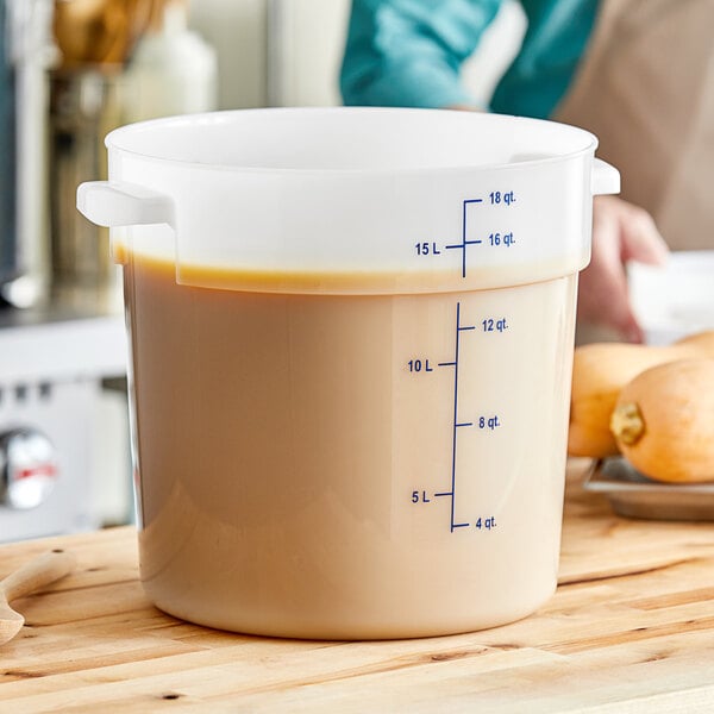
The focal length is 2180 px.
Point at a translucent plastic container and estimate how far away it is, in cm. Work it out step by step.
Position in the image: (350, 361)
Edge pixels: (350, 113), (350, 637)
Span in pixels = 637 - 113 = 524 px
Real span ≈ 33.0 cm
Depth = focal length · real span / span in pixels = 2180 · 33.0 / 524 = 137.3 cm
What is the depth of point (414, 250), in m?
1.33
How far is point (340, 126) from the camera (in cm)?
155.6
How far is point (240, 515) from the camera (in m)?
1.39
